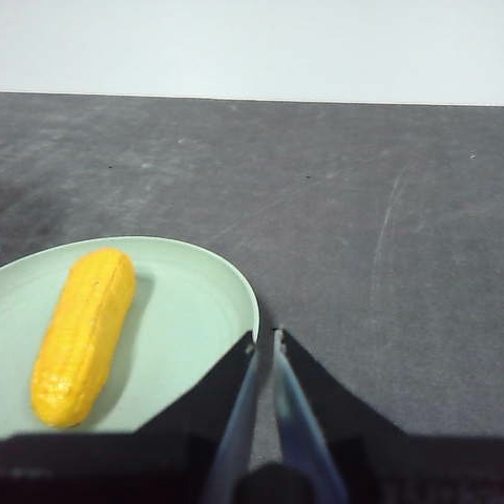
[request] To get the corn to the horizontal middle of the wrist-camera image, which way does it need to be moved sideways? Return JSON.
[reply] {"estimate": "right"}
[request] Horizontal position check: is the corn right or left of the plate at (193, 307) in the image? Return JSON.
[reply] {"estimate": "left"}
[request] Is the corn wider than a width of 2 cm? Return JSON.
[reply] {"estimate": true}
